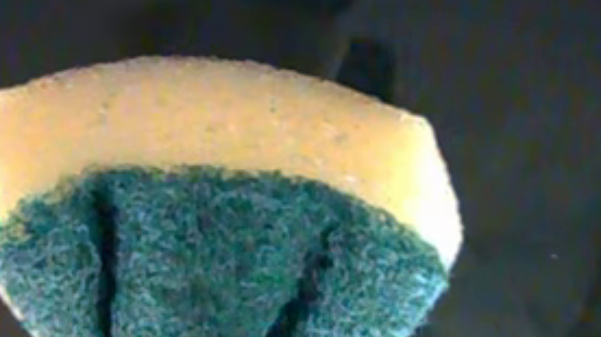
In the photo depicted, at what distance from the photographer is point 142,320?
0.248 ft

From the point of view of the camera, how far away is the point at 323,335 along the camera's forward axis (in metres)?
0.083

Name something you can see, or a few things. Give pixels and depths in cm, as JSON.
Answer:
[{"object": "black tray", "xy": [560, 27], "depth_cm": 13.1}]

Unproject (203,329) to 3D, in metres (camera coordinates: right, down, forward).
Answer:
(-0.011, 0.017, 0.076)

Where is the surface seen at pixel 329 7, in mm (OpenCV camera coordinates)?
(5, -29, 128)

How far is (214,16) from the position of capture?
127mm

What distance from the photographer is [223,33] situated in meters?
0.128

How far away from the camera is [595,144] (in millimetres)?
138

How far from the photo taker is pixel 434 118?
0.135m

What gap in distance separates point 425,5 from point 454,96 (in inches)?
0.70

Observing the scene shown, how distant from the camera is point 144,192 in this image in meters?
0.073

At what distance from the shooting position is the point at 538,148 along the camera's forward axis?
138 millimetres
